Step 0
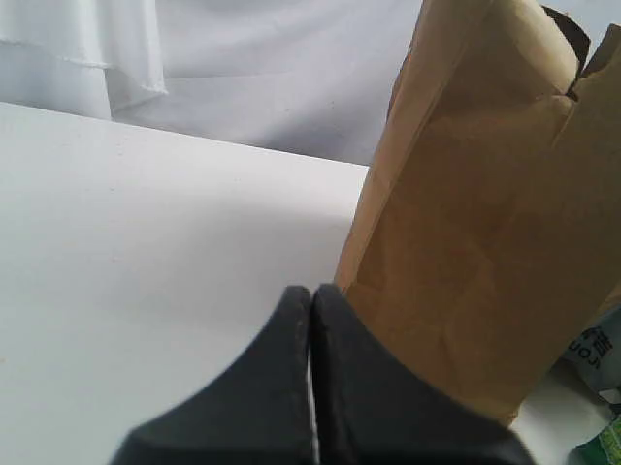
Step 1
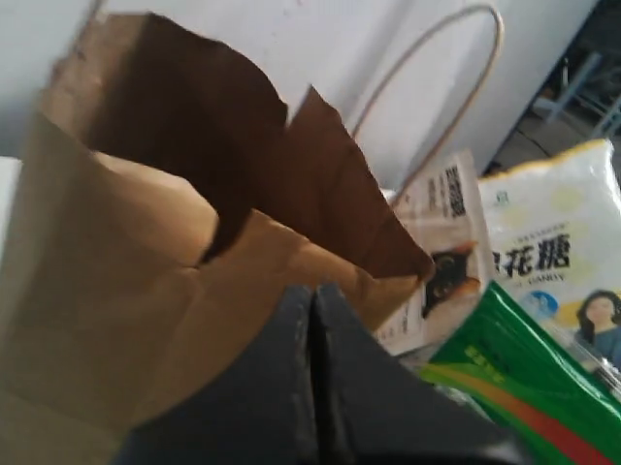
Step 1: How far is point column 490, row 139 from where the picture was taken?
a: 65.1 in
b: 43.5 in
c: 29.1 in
b: 43.5 in
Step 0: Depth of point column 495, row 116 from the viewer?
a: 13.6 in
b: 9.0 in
b: 9.0 in
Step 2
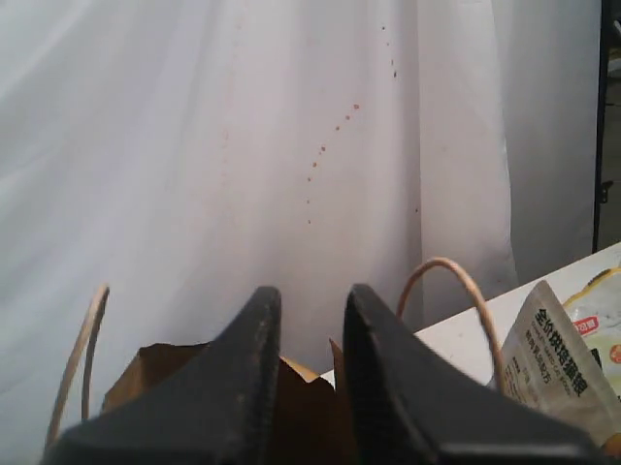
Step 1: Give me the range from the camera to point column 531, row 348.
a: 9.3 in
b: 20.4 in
a: 9.3 in
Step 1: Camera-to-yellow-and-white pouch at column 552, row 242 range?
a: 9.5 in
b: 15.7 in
b: 15.7 in
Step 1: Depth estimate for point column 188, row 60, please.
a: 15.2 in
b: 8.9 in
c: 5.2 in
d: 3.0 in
a: 15.2 in
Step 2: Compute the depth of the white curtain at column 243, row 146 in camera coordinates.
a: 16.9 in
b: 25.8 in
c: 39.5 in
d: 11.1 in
b: 25.8 in
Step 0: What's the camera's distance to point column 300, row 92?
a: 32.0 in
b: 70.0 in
a: 32.0 in
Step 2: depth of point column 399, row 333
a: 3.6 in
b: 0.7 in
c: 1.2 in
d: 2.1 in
a: 3.6 in
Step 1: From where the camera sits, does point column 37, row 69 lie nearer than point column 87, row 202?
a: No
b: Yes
a: No
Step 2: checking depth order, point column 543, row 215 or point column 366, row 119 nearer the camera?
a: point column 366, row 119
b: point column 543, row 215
a: point column 366, row 119
